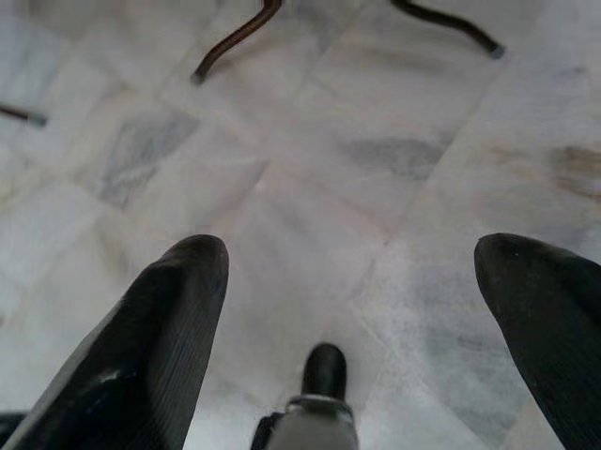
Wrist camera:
### Can you tell how far point [364, 40] is from the camera?
0.850 m

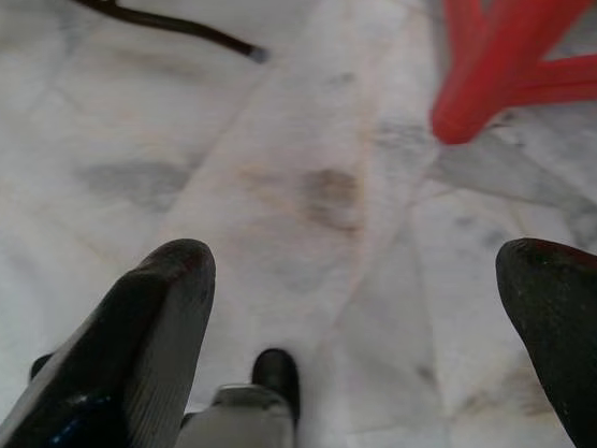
### Can you tell how far point [455, 196] is from the camera?
0.664 m

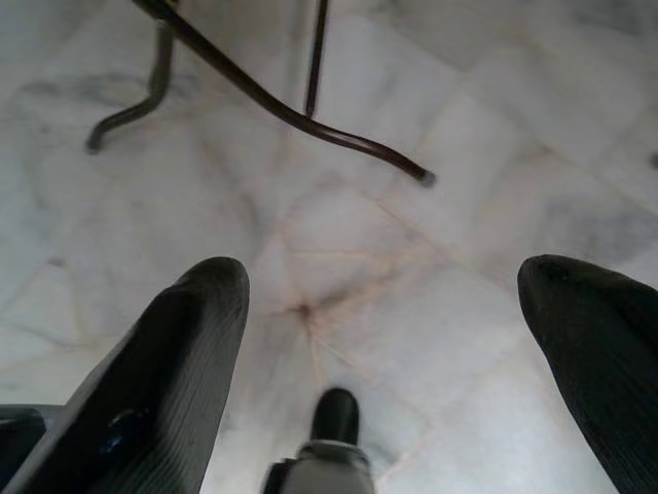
### Can you tell how far point [584, 414] is from the camera?
0.076 m

